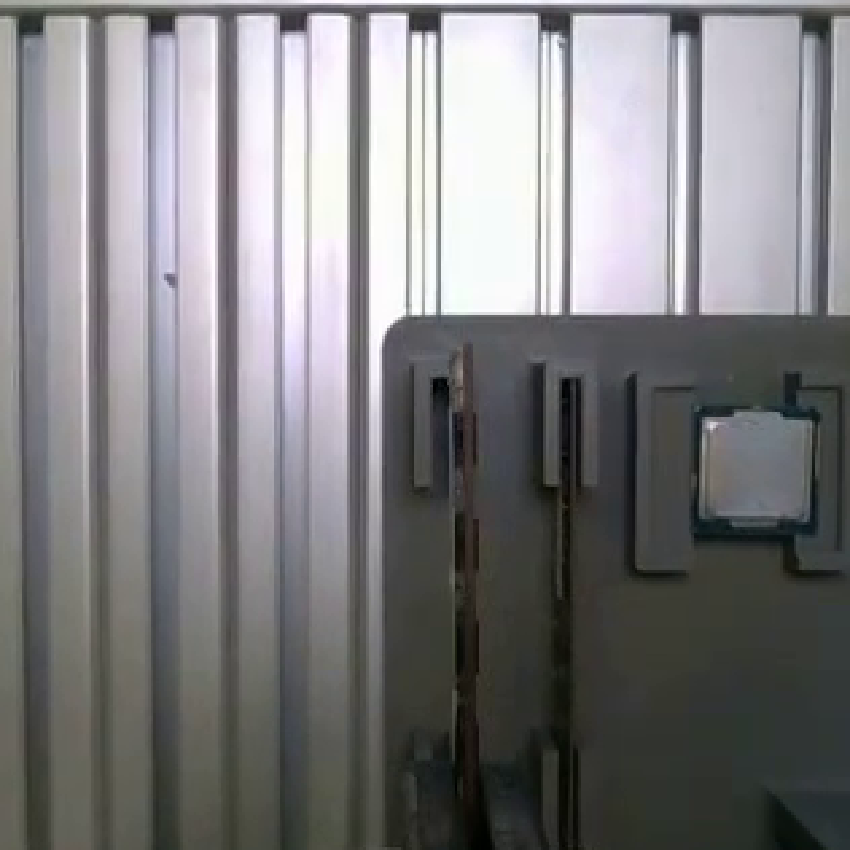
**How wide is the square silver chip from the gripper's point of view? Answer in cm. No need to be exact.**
roughly 3cm

